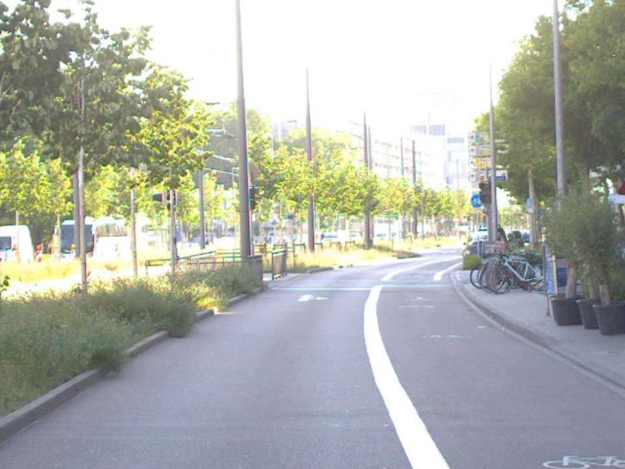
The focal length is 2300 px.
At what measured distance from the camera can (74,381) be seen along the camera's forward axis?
78.3ft

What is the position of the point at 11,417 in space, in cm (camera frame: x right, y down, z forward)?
(-250, 151, 1914)

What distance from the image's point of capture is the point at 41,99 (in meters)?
26.5

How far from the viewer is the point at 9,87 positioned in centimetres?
2685

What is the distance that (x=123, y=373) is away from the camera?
25.4m

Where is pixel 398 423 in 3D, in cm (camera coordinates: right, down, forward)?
(75, 163, 1994)

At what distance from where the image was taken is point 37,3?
26.9 metres

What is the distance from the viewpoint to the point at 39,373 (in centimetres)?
2291

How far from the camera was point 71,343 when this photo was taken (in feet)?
75.4

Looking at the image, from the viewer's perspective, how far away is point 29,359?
2410 centimetres

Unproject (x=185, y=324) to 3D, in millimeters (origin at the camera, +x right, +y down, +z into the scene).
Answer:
(-1943, 1375, 35243)

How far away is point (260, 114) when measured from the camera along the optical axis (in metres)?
70.3

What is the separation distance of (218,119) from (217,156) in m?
1.07
